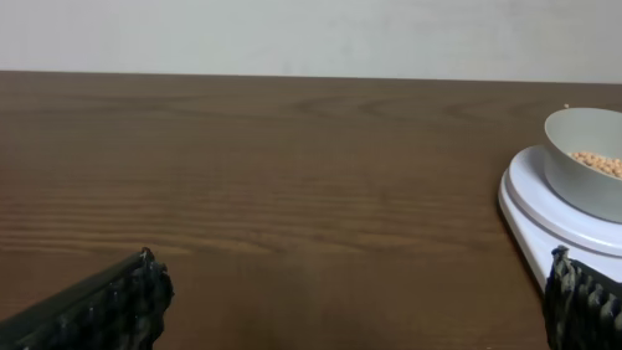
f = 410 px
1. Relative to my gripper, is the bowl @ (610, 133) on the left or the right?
Right.
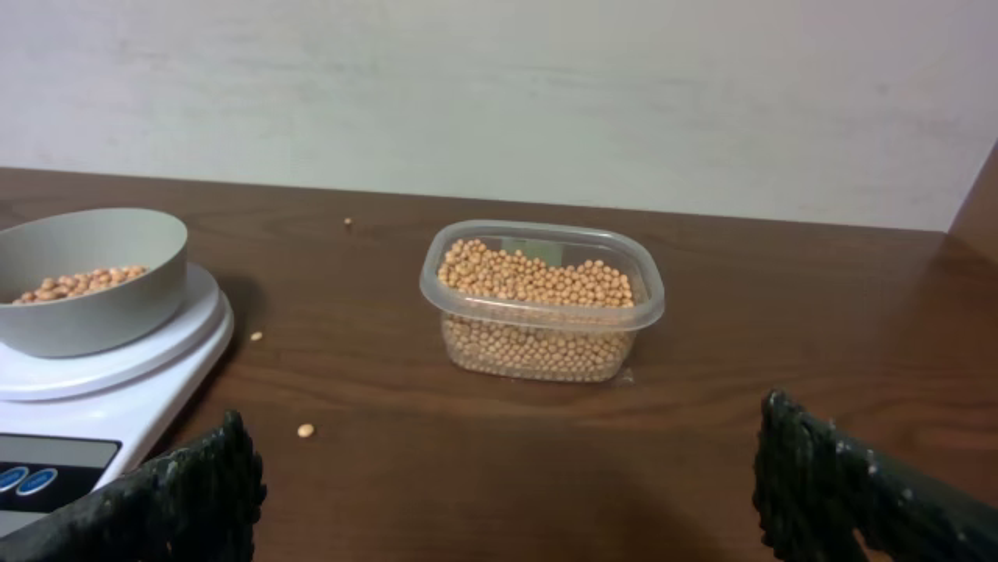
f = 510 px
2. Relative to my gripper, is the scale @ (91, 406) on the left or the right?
Left.
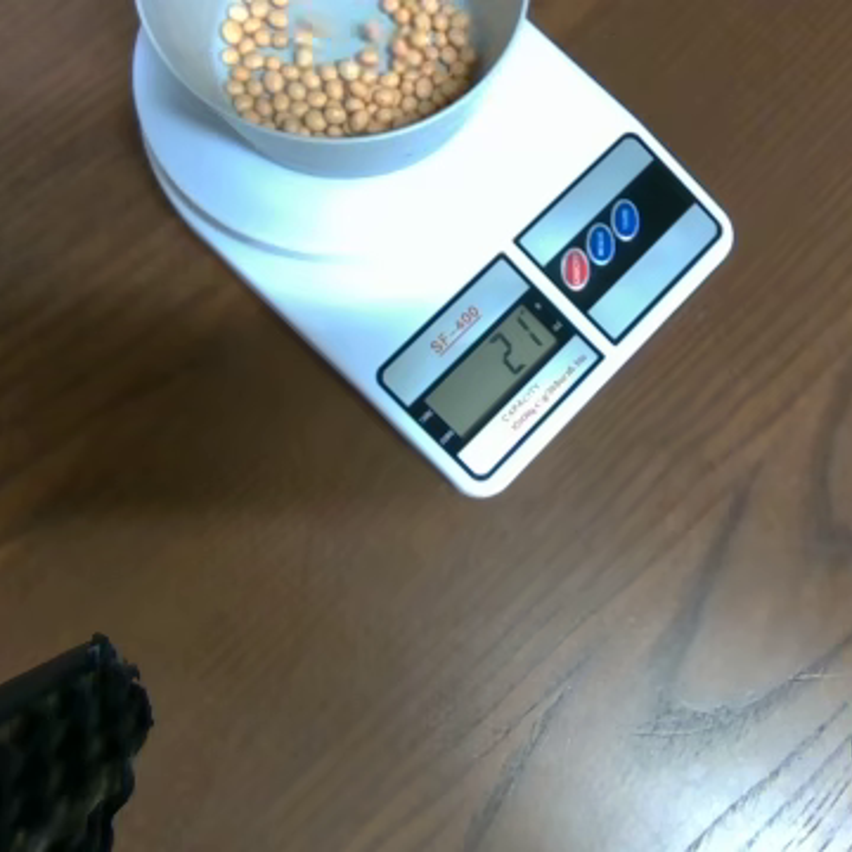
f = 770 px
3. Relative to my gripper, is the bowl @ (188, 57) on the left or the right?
Left.
